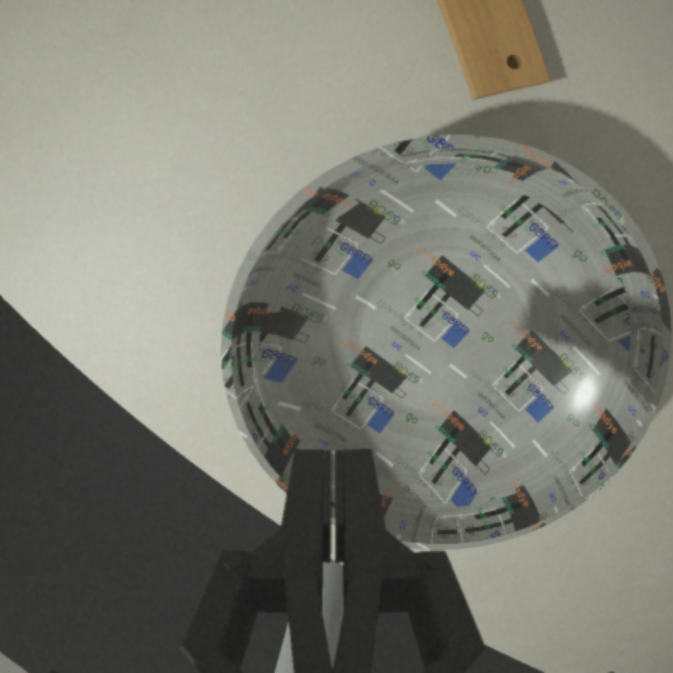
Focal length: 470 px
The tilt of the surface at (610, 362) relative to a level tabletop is 44°.
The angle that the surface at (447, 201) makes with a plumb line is 58°.
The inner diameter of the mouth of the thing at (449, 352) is 16.7 cm.
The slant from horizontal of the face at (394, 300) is 0°.
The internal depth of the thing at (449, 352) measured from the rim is 4.4 cm.
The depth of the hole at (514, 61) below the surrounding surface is 0.7 cm.
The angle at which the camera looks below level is 65°.
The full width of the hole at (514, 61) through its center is 0.6 cm.
